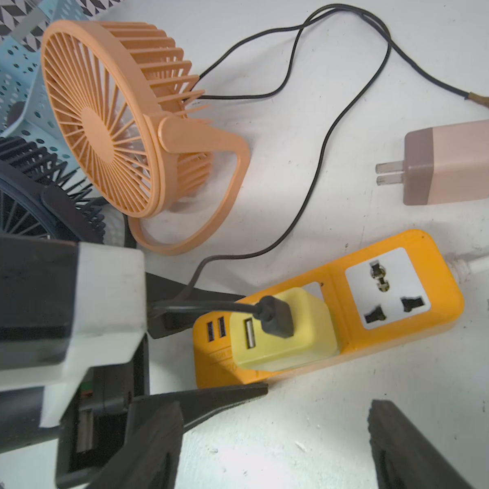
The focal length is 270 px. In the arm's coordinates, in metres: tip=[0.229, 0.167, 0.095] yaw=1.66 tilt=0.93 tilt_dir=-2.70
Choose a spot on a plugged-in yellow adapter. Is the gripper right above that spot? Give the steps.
Plugged-in yellow adapter: at (291, 343)
Where the gripper would land: (320, 395)
Offset right in the picture ≈ 0.005 m (as if seen from straight overhead; perspective puts the point's pixel left of the landing spot)
Offset up in the picture ≈ 0.023 m
Picture right, in the arm's axes = (cos(yaw), sin(yaw)) = (cos(1.66), sin(1.66)) = (-0.089, 0.996)
Picture up, in the arm's axes = (-sin(yaw), cos(yaw)) = (-0.996, -0.089)
Move = offset right * picture right + offset up * picture up = 0.005 * (-0.089, 0.996) + 0.023 * (-0.996, -0.089) = (-0.023, 0.003) m
Goal = tip + move = (0.229, 0.167) + (-0.023, 0.003) = (0.206, 0.170) m
Length of the move = sqrt((-0.023)^2 + 0.003^2) = 0.023 m
Lined up (within 0.02 m)? 0.023 >= 0.02, so no
